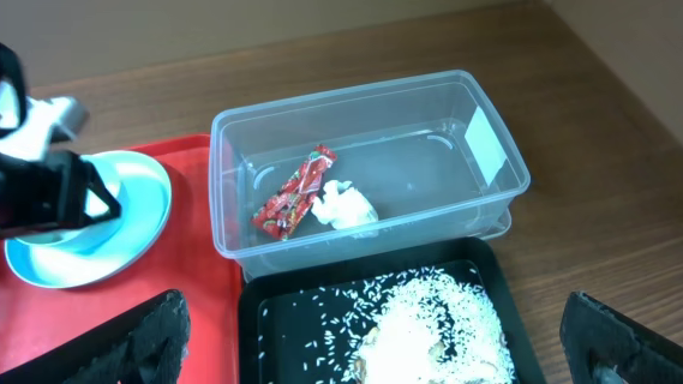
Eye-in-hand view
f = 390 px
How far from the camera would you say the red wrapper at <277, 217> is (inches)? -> approximately 18.0 inches
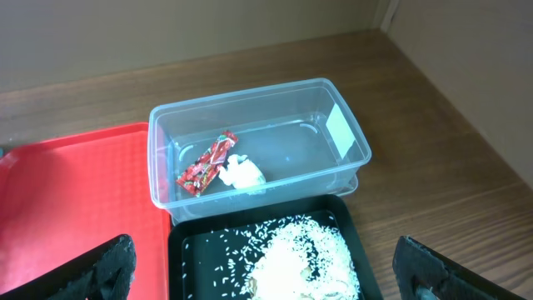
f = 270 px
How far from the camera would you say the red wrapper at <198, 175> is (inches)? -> approximately 18.2 inches
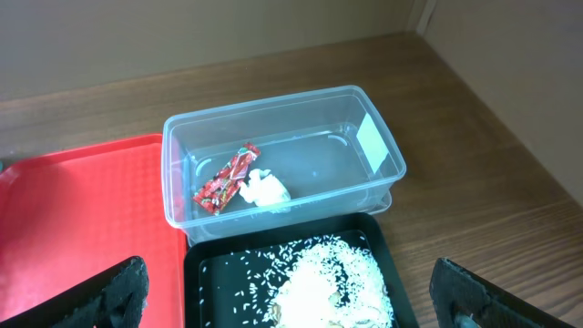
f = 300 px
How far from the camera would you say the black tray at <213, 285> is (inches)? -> approximately 15.7 inches
